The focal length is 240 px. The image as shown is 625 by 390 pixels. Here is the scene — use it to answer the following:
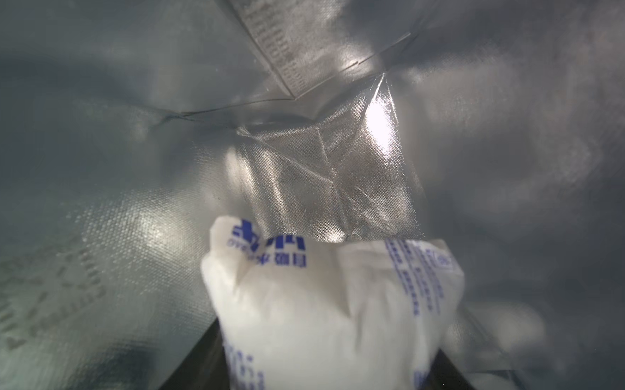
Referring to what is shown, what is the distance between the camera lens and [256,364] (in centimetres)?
5.7

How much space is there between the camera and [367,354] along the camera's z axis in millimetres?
57

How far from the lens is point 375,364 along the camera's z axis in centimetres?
5.7

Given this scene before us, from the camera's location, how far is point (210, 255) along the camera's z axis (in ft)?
0.222

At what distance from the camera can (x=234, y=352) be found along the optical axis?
6.0 cm

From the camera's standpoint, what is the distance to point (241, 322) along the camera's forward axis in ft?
0.193

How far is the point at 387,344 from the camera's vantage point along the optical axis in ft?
0.194

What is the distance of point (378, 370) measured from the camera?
2.25 inches

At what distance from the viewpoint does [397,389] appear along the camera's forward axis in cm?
5.8
